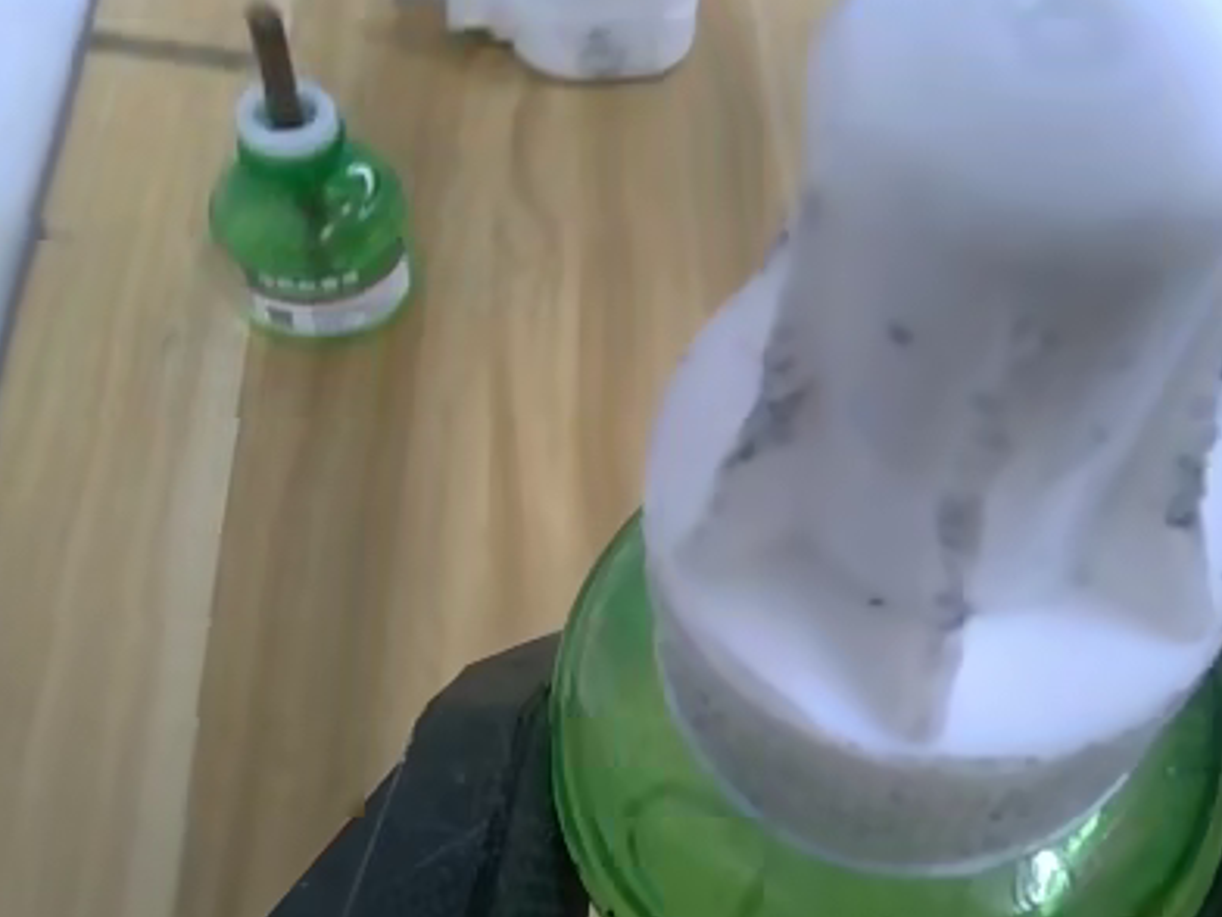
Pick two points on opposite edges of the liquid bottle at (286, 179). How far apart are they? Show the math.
Real size ≈ 3.6 cm
Opposite edges: (211, 215), (363, 144)
Apparent size = √((363 − 211)² + (215 − 144)²) = 168 px
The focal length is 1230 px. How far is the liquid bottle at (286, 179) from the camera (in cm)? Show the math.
Distance from the camera = focal length × real size / apparent size = 1230 × 3.6 / 168 = 26.4 cm
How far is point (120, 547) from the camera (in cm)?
25.6
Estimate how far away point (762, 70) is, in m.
0.366
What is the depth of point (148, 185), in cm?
30.5
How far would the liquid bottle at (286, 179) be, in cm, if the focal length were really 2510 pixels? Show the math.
Distance from the camera = focal length × real size / apparent size = 2510 × 3.6 / 168 = 53.8 cm
